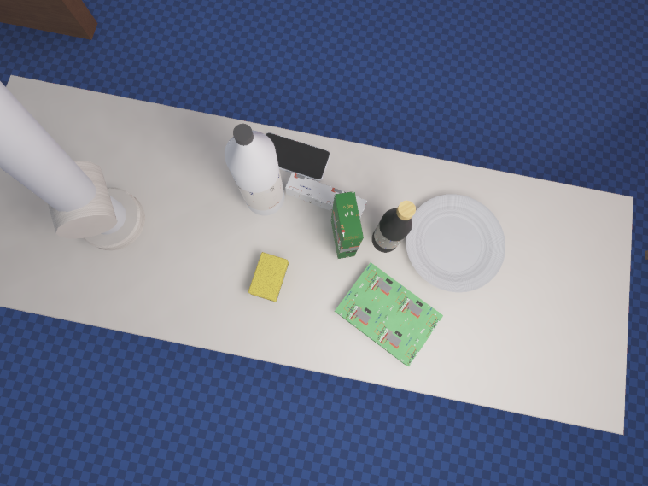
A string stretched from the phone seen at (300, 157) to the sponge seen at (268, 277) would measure 28.7 cm.
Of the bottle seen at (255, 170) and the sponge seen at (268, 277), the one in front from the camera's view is the bottle.
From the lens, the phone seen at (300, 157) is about 98.3 cm away.
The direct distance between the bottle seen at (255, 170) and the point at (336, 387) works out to 106.6 cm.
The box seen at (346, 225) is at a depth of 77.3 cm.
